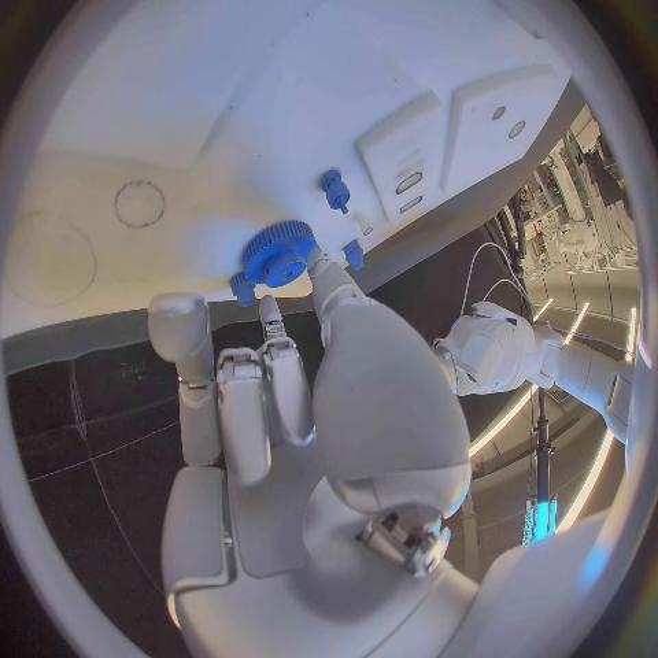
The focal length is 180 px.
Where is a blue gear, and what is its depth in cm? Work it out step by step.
Position in the image: (280, 252)
Endpoints: (244, 272), (312, 238)
Span in pixels = √((312 - 244)² + (272 - 238)²) = 76 px
True span ≈ 5.4 cm
Distance from the camera = focal length · true span / span in pixels = 180 · 5.4 / 76 = 12.8 cm
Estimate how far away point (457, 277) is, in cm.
55.8
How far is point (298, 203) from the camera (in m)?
0.106
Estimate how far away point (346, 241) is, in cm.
18.9
